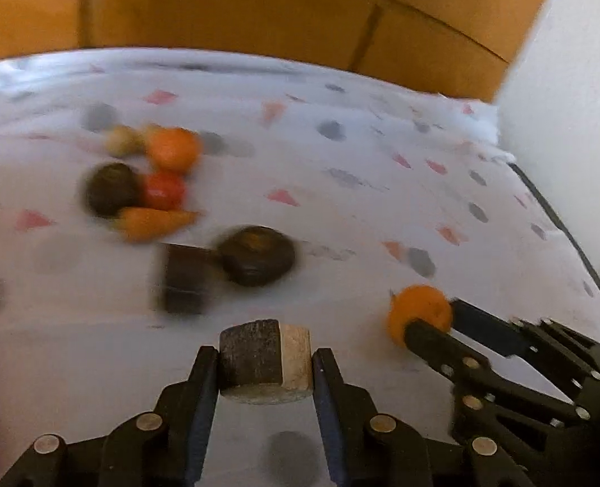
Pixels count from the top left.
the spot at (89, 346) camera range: 14 centimeters
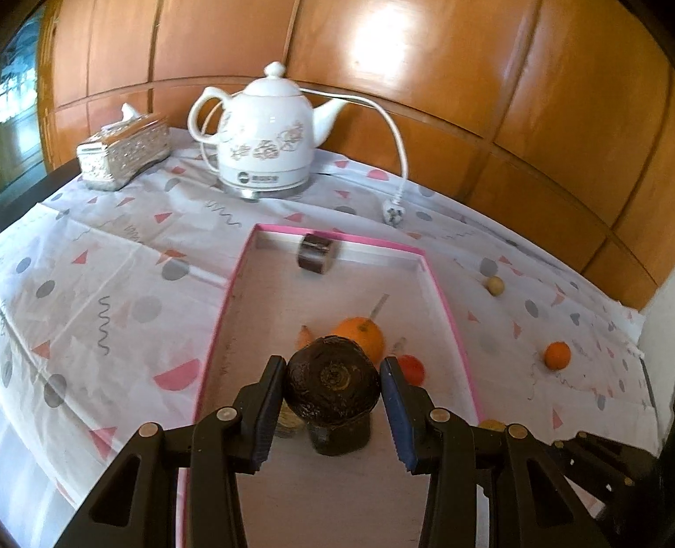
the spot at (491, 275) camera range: 35 centimeters
